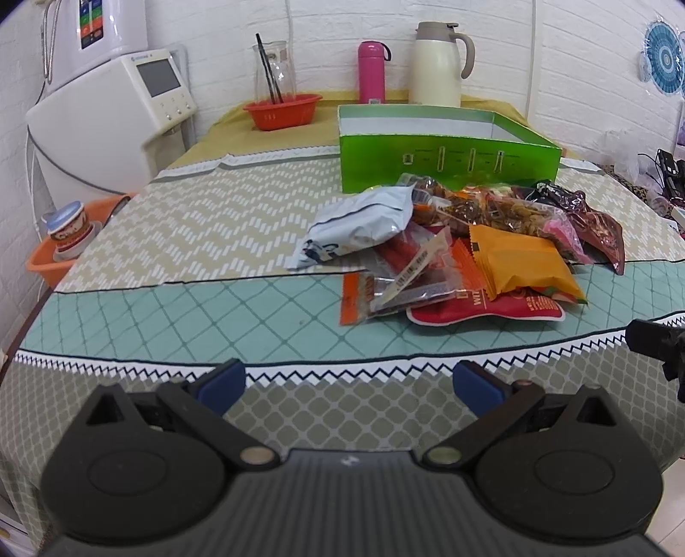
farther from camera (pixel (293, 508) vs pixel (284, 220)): pixel (284, 220)
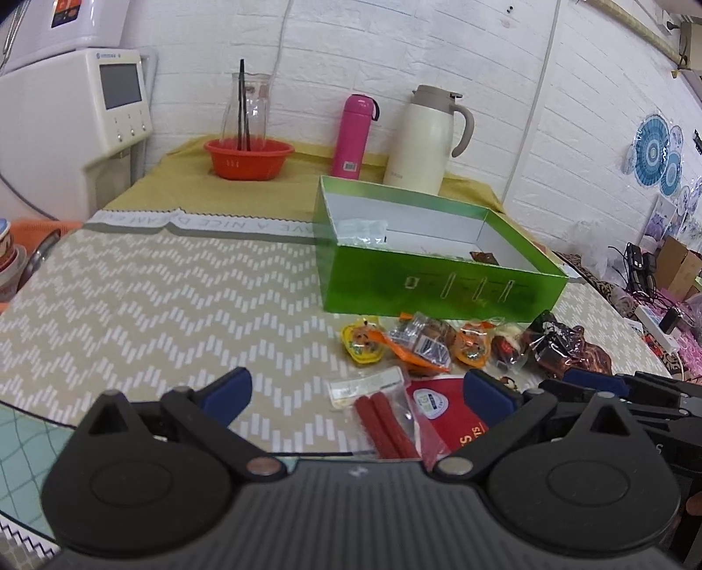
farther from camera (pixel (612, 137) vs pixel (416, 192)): pixel (612, 137)
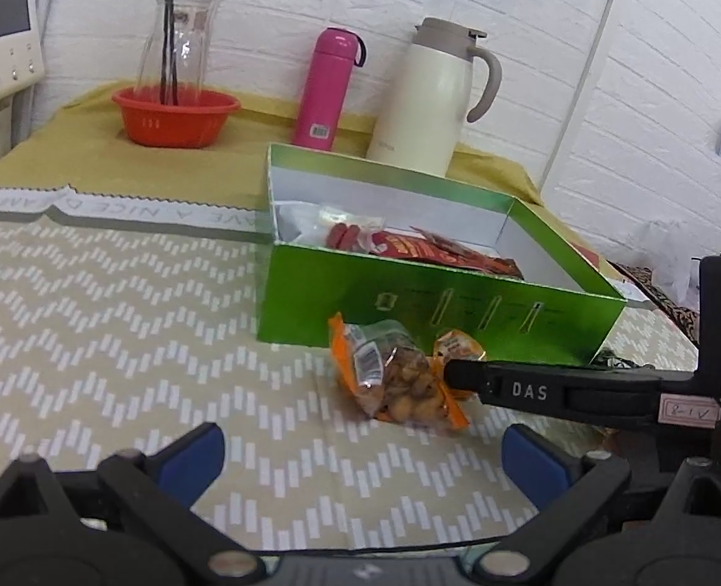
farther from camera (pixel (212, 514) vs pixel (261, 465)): pixel (261, 465)
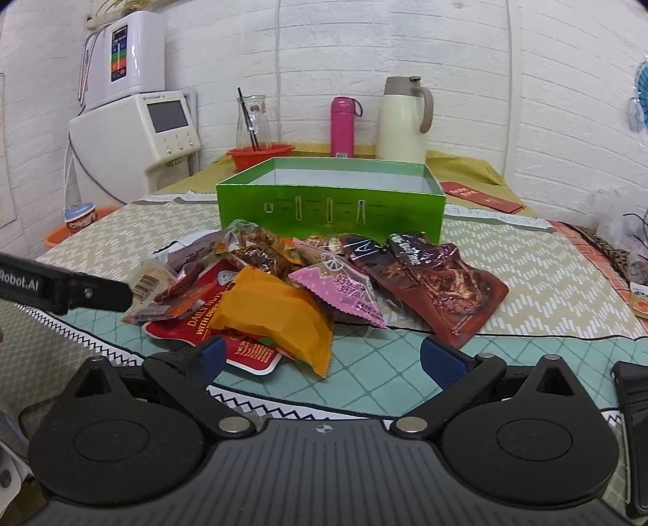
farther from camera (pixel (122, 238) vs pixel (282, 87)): pixel (282, 87)
